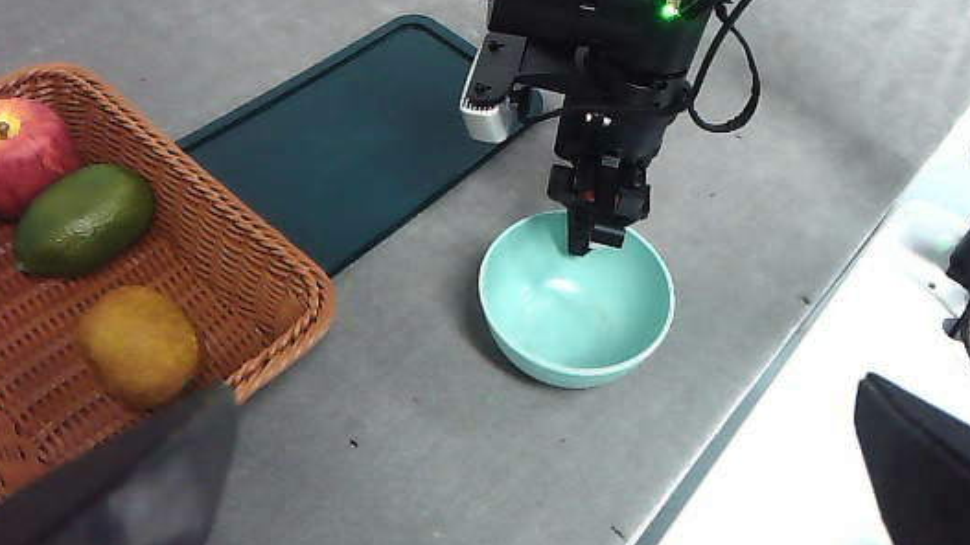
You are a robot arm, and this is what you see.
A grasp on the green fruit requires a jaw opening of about 2 in.
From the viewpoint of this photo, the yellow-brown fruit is 18 in away.
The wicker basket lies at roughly 20 in from the camera.
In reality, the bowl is 5 in wide.
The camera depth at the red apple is 20 in.
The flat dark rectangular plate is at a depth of 25 in.
